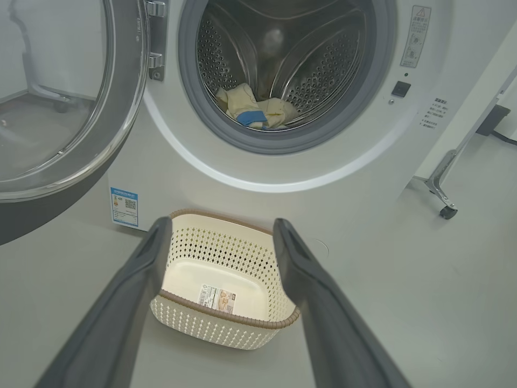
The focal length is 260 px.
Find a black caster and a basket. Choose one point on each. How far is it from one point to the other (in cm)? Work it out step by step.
Black caster: at (448, 212), depth ≈ 105.4 cm
Basket: at (223, 272), depth ≈ 62.9 cm
Difference across the image ≈ 92.8 cm
Depth difference = 105.4 - 62.9 = 42.5 cm
Distance = √(difference across the image² + depth difference²) = √(92.8² + 42.5²) = 102.1 cm
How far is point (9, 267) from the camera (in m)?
0.549
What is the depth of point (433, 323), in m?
0.628
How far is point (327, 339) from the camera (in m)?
0.061
